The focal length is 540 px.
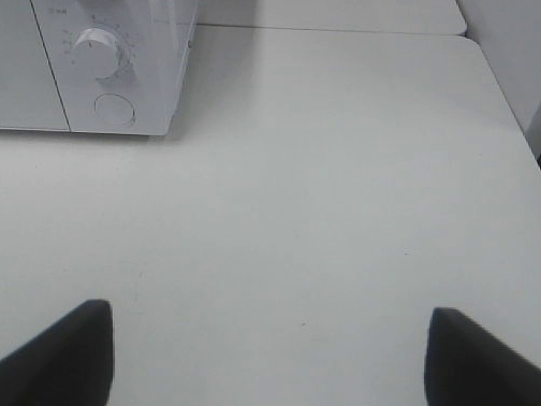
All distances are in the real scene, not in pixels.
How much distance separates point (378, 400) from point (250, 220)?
0.174 m

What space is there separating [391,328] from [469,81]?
1.124 ft

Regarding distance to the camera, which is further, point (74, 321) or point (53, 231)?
point (53, 231)

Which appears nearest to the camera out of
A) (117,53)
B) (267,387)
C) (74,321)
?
(74,321)

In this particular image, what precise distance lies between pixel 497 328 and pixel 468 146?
0.668 ft

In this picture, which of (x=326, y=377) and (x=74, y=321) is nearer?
(x=74, y=321)

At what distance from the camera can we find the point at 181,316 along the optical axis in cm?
38.3

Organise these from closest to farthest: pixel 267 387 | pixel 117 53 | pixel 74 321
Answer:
pixel 74 321, pixel 267 387, pixel 117 53

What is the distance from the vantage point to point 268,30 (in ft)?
2.162

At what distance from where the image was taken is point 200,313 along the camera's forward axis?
1.264 ft

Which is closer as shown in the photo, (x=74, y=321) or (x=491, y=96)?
(x=74, y=321)

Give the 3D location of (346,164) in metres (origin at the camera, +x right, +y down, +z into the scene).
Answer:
(0.071, -0.036, 0.500)

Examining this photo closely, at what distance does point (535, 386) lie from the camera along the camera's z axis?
8.7cm

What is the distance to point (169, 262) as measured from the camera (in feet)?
1.361

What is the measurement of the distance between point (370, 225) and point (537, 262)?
5.24 inches

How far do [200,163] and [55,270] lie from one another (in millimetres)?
156

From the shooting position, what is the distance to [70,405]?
0.313 feet

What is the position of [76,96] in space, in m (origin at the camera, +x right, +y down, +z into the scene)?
(-0.169, -0.093, 0.472)

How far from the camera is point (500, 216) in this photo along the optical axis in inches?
18.23

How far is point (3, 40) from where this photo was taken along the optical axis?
0.435 meters

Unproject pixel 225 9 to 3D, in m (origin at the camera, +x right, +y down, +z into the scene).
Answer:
(-0.057, -0.249, 0.692)

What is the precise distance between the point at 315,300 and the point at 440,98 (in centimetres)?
29.9

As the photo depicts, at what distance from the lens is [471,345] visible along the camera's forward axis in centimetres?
10.0
